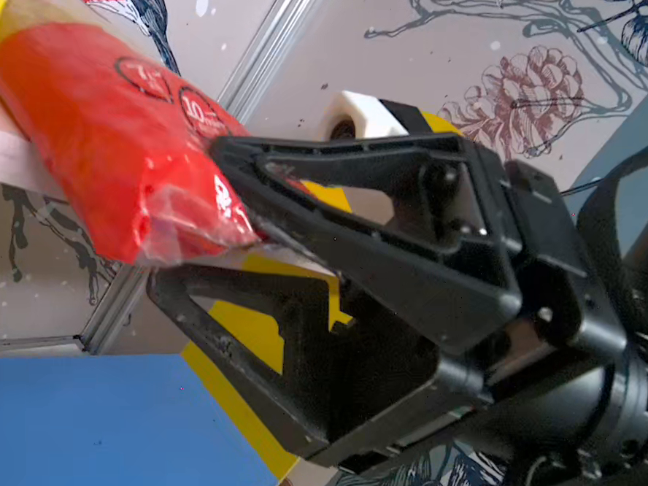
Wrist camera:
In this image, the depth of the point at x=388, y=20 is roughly 0.696 metres.
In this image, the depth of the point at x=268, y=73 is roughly 0.740 metres.
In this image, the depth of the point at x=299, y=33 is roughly 0.739 metres.
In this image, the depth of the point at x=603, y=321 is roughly 0.137 metres.
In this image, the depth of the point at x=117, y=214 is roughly 0.097 metres.
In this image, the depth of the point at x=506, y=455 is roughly 0.182 metres.
